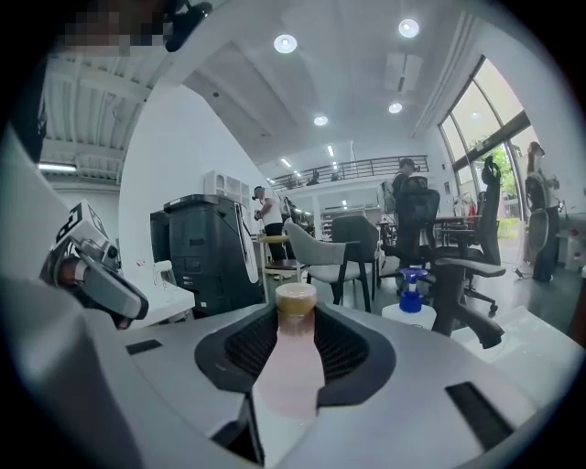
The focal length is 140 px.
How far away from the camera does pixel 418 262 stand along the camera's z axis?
1.071m

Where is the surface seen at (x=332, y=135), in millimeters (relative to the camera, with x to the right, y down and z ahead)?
(1662, -4363, 5130)

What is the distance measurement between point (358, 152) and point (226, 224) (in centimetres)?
669.5

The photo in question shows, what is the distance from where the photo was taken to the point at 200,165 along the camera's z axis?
2025 millimetres

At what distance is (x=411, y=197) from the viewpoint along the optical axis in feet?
3.380

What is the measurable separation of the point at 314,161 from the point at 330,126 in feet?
5.676

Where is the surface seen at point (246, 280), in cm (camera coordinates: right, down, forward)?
(-43.4, 41.2, 118.4)

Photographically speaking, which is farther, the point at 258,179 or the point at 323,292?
the point at 258,179

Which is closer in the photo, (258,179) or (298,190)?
(258,179)

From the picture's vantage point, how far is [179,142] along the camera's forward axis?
154.8 cm

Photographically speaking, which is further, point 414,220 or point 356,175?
point 356,175

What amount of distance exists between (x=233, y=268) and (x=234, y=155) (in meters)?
2.955

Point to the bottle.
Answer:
(292,357)

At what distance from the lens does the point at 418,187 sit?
978 mm

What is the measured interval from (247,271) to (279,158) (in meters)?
6.380

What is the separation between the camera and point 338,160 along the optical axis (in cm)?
583.4

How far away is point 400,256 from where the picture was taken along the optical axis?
3.903ft

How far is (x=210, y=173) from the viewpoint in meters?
2.084
